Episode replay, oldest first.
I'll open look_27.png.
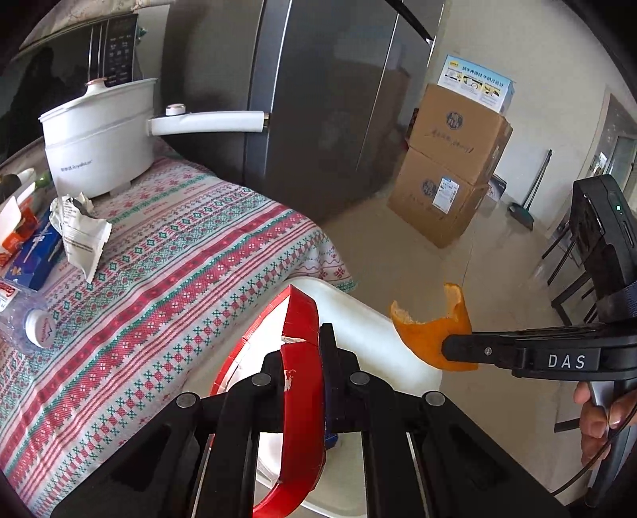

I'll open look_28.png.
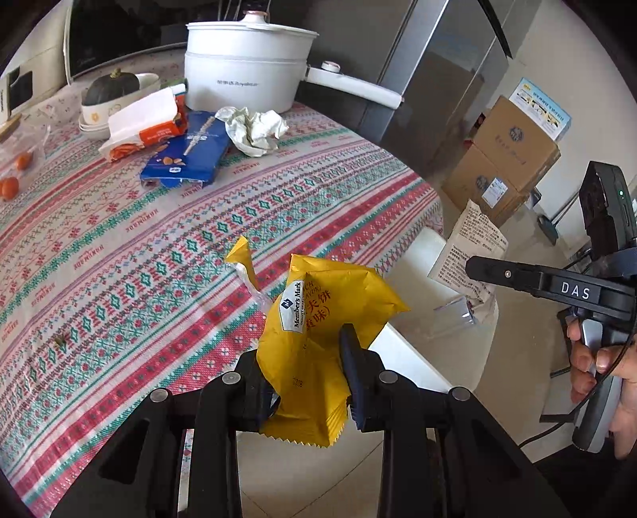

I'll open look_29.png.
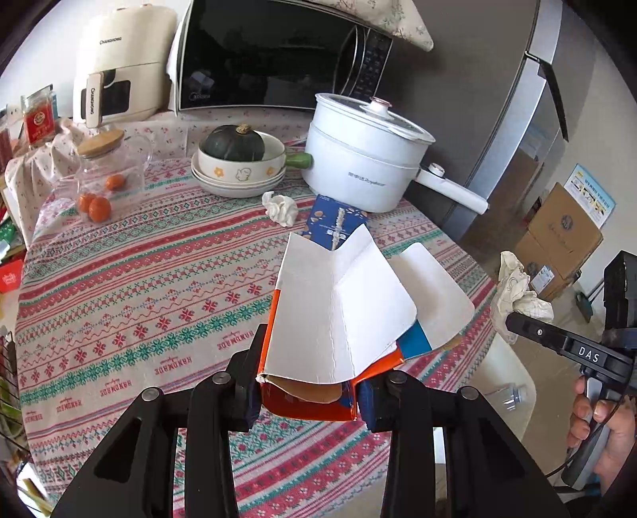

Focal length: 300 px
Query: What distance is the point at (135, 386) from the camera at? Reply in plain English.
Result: I'd estimate 169 mm.
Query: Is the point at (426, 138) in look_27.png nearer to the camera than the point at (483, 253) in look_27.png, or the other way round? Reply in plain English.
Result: the point at (426, 138) in look_27.png
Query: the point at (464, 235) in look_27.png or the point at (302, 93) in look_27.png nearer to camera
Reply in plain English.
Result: That's the point at (302, 93) in look_27.png.
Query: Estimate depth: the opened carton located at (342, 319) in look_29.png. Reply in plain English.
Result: The depth is 96 mm.
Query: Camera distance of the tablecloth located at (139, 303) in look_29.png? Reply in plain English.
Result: It's roughly 227 mm from the lens.
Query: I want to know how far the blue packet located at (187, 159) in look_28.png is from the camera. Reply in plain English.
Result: The camera is 231 mm from the blue packet located at (187, 159) in look_28.png.
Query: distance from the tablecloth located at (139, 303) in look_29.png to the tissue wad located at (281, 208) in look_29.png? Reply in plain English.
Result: 237 mm
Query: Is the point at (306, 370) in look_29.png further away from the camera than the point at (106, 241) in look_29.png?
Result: nope
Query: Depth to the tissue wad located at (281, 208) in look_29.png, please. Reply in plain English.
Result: About 357 mm.
